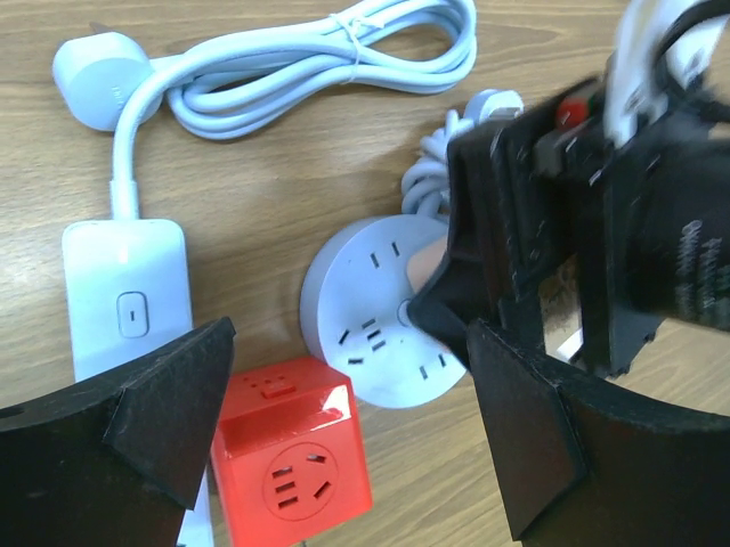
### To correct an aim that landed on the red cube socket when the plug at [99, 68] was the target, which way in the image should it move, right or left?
Left

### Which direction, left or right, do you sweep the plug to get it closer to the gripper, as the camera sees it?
Right

